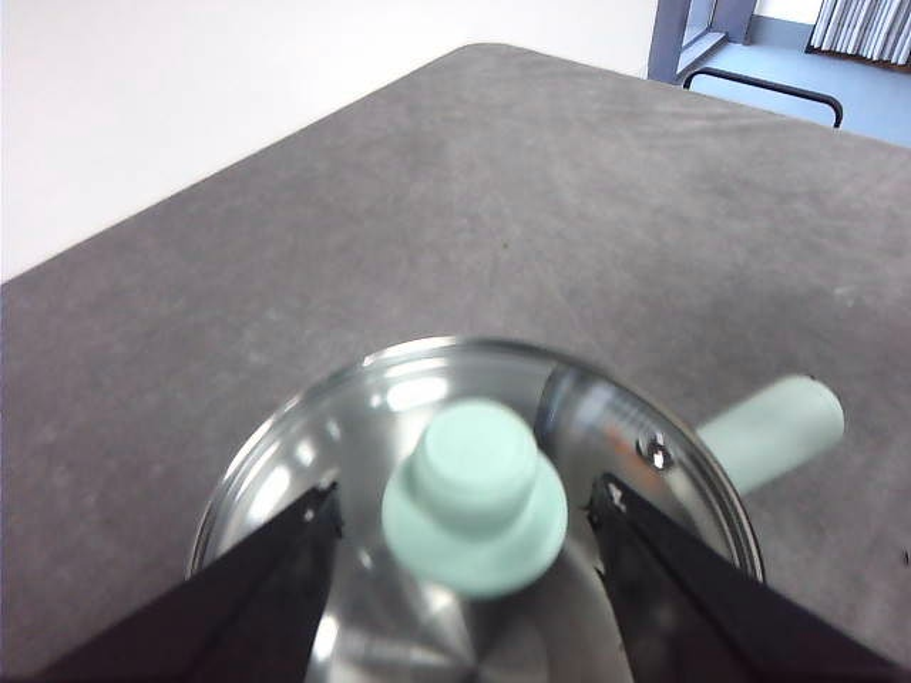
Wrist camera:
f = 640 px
Q: Check the wrist cam and decide if the hand goes up or down to aim at the knob at pixel (474,494).
A: Down
Q: Camera-to-knob at pixel (474,494) range? No need to be exact.
A: 15 centimeters
